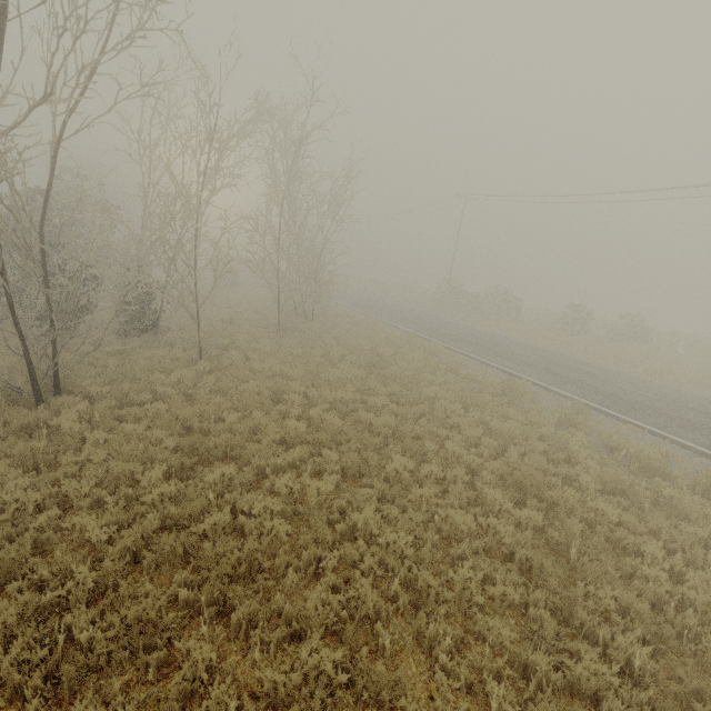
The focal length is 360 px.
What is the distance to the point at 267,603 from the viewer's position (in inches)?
200

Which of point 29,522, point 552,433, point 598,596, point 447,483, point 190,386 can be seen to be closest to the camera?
point 598,596

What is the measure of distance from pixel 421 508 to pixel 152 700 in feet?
15.6

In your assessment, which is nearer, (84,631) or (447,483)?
(84,631)

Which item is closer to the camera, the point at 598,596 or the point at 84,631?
the point at 84,631

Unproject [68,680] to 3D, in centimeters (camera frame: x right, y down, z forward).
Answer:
(-310, 351, 384)

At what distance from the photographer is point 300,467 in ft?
26.0

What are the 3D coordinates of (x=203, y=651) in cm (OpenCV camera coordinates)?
(-168, 328, 394)

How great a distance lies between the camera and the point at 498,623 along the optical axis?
4.76 meters

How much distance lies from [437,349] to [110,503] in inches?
603

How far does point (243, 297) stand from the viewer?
31.4 m

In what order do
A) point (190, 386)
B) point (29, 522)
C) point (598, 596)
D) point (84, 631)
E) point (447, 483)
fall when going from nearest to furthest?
1. point (84, 631)
2. point (598, 596)
3. point (29, 522)
4. point (447, 483)
5. point (190, 386)

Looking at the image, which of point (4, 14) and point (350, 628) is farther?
point (4, 14)

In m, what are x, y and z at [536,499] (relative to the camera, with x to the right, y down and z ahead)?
(3.96, 3.15, 7.79)

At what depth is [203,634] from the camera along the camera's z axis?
15.1ft

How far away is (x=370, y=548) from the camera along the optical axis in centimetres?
581

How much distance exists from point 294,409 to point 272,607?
590cm

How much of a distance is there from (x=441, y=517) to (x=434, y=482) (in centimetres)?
101

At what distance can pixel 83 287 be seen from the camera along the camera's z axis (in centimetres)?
1427

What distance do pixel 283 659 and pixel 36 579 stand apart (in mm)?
3583

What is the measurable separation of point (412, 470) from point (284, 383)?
5105 mm

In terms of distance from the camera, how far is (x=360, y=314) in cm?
2964
